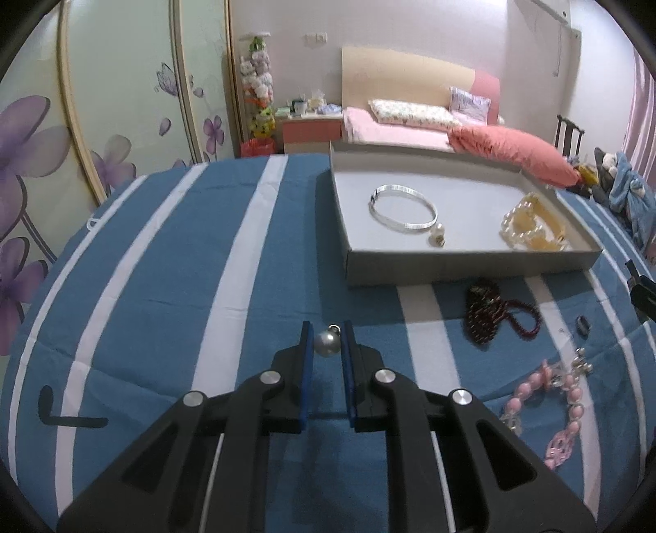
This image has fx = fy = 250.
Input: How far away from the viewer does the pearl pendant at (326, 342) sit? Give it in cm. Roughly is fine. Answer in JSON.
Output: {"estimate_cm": 11}
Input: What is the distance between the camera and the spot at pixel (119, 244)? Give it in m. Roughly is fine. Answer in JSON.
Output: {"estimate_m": 0.21}
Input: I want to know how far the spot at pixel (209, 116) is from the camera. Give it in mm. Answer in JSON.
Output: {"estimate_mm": 1277}
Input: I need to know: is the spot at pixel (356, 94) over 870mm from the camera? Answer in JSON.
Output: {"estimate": true}
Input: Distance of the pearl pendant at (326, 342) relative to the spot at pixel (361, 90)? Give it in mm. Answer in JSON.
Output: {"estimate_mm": 2098}
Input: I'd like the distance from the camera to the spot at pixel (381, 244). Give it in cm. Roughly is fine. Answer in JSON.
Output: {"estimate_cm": 20}
